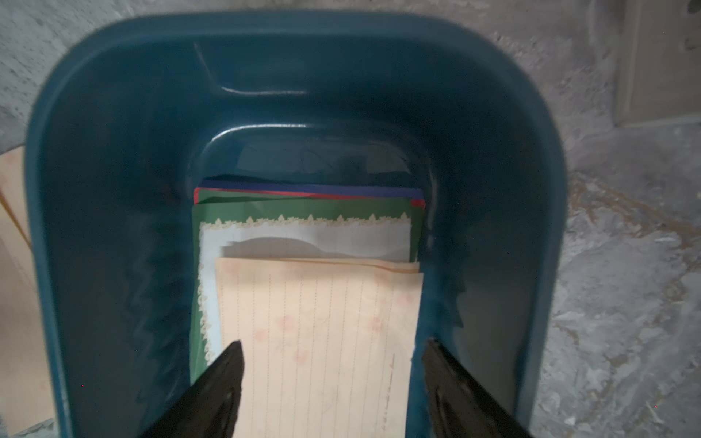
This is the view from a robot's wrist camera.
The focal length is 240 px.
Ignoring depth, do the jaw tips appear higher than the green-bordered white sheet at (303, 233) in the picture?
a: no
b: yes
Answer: a
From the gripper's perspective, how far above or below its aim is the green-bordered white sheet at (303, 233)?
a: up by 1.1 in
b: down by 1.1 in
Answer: a
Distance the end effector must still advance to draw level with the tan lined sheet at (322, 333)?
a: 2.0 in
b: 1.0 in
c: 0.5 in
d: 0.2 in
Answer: b
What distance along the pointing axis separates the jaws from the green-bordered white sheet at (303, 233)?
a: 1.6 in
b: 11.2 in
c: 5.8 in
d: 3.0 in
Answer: a
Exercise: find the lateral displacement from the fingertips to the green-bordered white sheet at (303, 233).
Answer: left by 0.7 in
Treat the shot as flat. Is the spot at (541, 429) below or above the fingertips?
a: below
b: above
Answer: a
